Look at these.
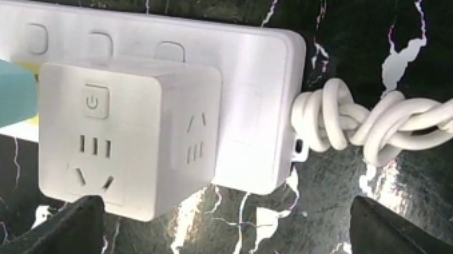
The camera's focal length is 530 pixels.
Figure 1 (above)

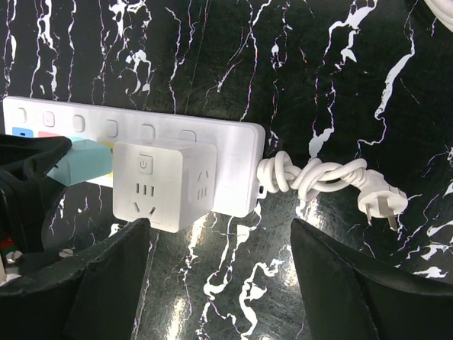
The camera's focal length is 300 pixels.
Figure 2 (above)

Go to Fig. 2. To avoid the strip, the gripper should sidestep right.
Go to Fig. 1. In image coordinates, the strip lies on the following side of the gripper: left.
